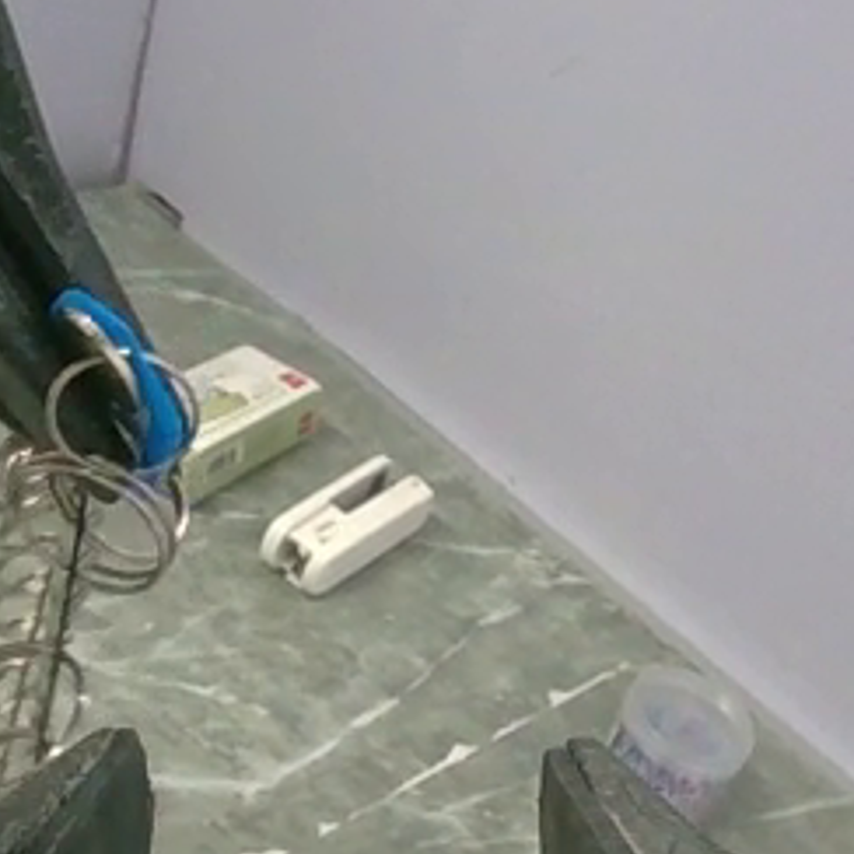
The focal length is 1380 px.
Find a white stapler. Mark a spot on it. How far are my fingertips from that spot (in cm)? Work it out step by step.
Where the fingertips would meet: pixel (368, 748), depth ≈ 14.9 cm
White stapler: pixel (365, 512), depth ≈ 69.9 cm
Ahead = object depth − fingertip depth = 69.9 − 14.9 = 55.0 cm
Right of the fingertips ≈ -1.3 cm
Down from the fingertips ≈ -5.7 cm
Total distance = √(ahead² + right² + down²) = √(55.0² + (-1.3)² + (-5.7)²) = 55.3 cm
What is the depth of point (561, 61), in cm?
71.0
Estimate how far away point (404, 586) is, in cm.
70.8
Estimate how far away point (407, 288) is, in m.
0.832
